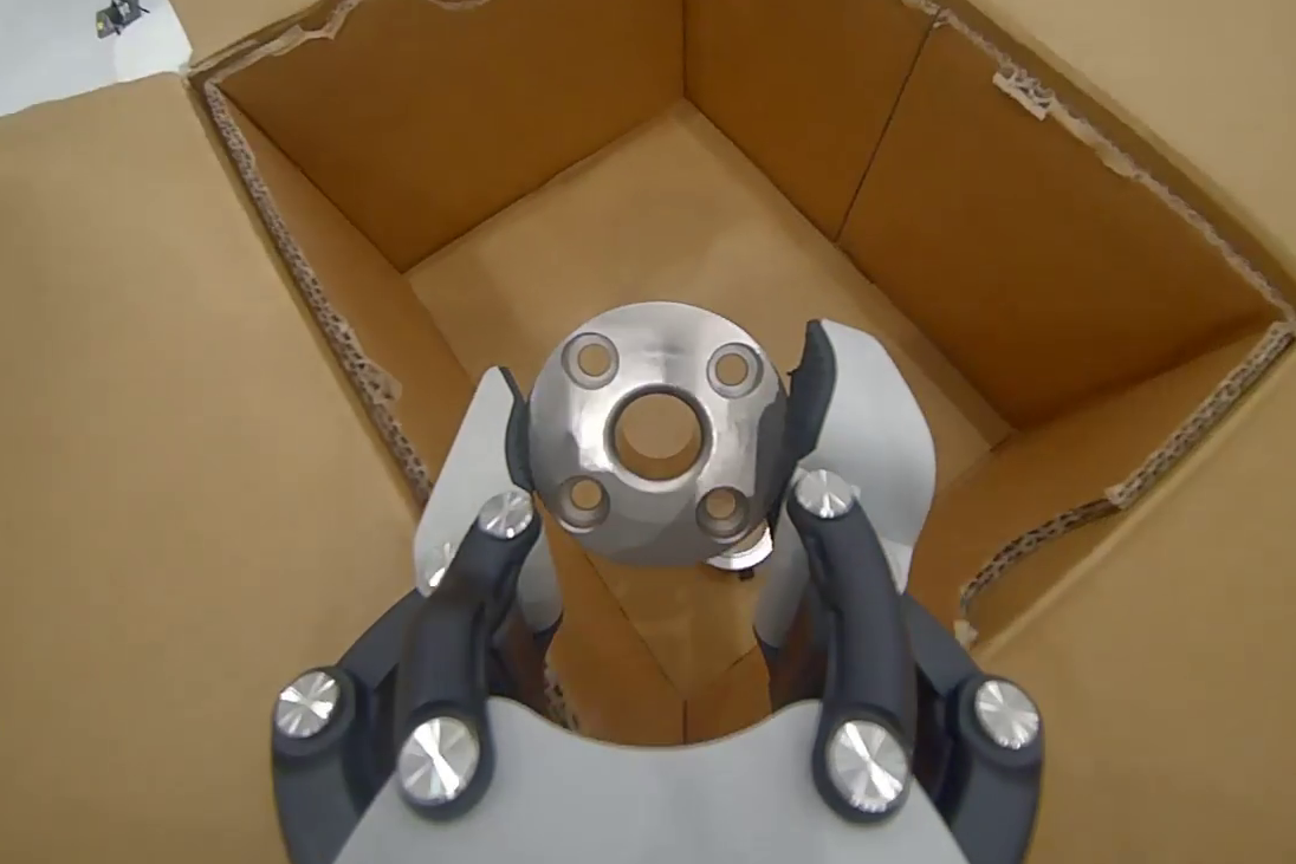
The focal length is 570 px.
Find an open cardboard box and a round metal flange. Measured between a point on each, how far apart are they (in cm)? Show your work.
Open cardboard box: at (766, 103), depth ≈ 30.7 cm
Round metal flange: at (600, 471), depth ≈ 11.3 cm
Offset across the image ≈ 18.1 cm
Depth offset = 30.7 − 11.3 = 19.4 cm
Total distance = √(offset across the image² + depth offset²) = √(18.1² + 19.4²) = 26.5 cm
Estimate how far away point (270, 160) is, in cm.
20.4
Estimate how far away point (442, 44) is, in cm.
23.3
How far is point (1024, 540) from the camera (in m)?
0.159
